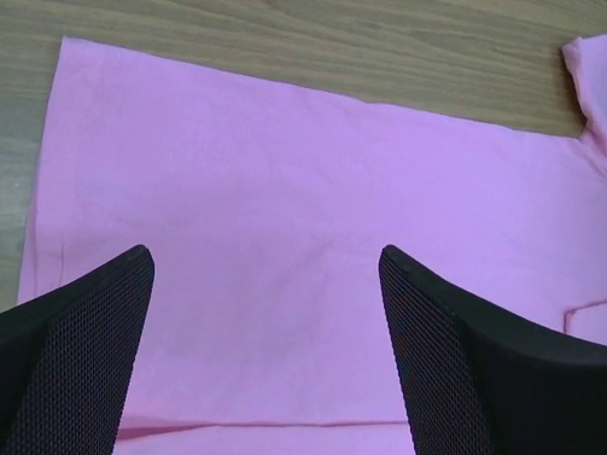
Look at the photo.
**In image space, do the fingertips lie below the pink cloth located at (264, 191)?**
yes

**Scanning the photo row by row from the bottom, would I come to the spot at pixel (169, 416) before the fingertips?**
yes

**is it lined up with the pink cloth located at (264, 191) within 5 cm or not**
no

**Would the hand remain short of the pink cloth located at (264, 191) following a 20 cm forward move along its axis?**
no

